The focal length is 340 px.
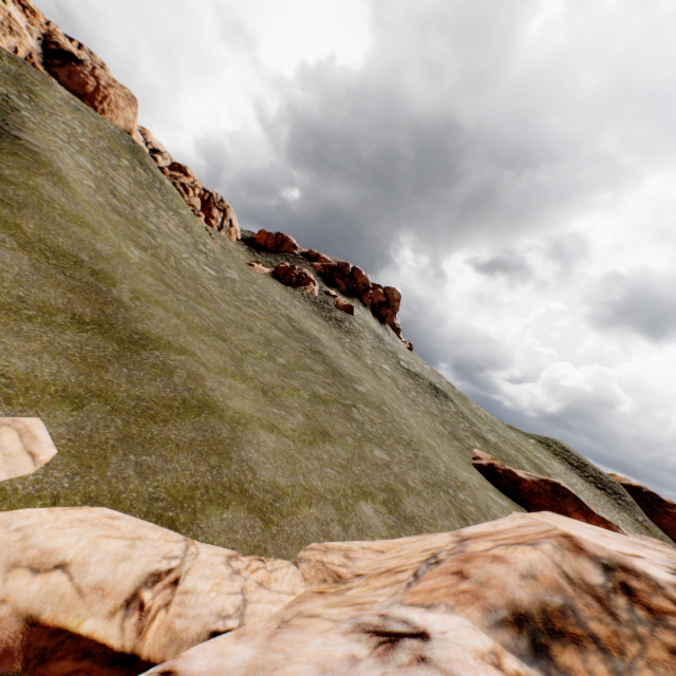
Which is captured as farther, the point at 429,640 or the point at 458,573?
the point at 458,573

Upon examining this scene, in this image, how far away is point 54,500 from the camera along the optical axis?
6.23 meters

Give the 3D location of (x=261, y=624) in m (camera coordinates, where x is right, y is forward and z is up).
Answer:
(-1.26, 5.55, -4.71)

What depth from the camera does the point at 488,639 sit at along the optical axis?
167 inches

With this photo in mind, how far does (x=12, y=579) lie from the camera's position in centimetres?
469

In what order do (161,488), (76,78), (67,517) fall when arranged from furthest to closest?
(76,78) → (161,488) → (67,517)

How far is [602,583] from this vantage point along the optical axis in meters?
4.97

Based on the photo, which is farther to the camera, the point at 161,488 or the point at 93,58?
the point at 93,58

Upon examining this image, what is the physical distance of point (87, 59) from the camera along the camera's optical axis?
39.5 m

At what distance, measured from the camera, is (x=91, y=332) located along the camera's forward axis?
1055cm

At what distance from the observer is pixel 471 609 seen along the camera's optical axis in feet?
15.3

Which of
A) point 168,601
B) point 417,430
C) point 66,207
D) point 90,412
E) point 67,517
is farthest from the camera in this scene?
point 417,430

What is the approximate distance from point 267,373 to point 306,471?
6727 mm

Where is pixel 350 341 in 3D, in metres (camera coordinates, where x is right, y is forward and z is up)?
(1.33, 37.00, -0.40)

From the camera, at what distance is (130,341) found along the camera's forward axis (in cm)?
1127

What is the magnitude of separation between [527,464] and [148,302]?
41.4 metres

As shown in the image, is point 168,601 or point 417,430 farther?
point 417,430

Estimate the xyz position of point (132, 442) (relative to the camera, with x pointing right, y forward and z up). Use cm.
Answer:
(-505, 831, -256)

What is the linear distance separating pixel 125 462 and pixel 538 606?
8308 mm

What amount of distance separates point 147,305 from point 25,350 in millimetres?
5468

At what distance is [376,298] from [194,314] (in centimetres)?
4790

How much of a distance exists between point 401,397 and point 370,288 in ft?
90.1

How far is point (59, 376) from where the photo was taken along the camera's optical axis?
338 inches
